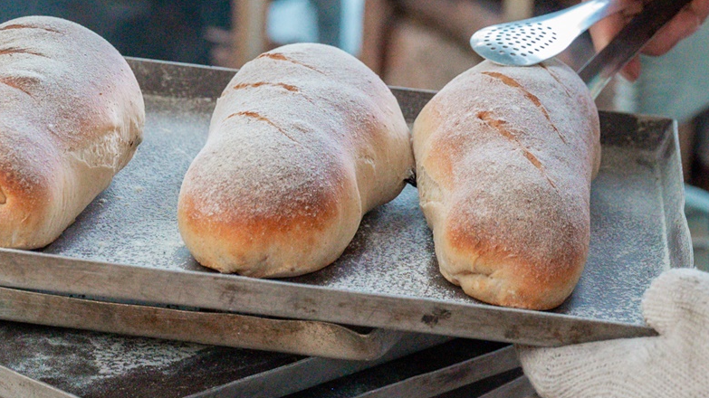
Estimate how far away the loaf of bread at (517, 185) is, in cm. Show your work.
Edges: (506, 65), (506, 306)
True span ≈ 23.3 cm
Span in the image = 306 − 65 = 241 px
Focal length ≈ 1200 px
Depth = focal length × true span / span in the image = 1200 × 23.3 / 241 = 116.0 cm
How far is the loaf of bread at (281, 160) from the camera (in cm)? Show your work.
Edges: (189, 165), (413, 165)
True span ≈ 21.3 cm
Span in the image = 413 − 189 = 224 px
Depth = focal length × true span / span in the image = 1200 × 21.3 / 224 = 114.1 cm
